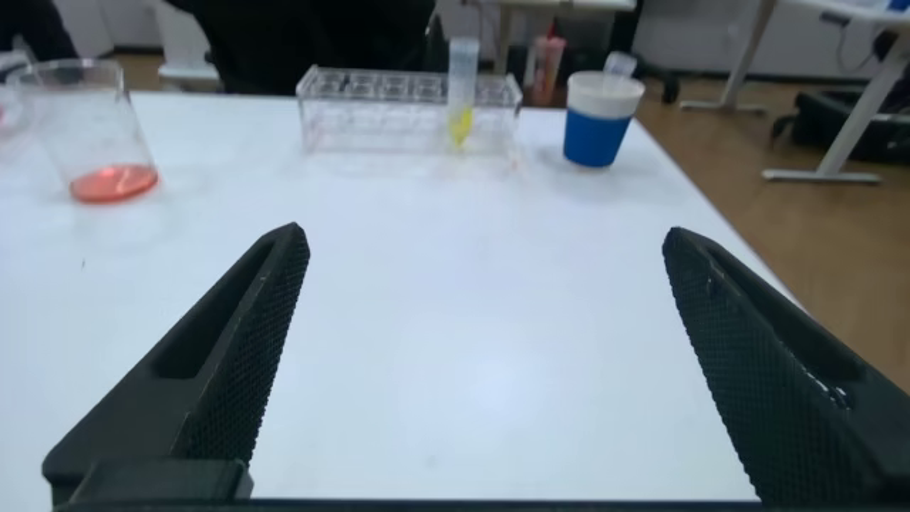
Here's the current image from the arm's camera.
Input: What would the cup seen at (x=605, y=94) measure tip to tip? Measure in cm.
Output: 10.1 centimeters.
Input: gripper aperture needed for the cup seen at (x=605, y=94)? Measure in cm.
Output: 6.4 centimeters.
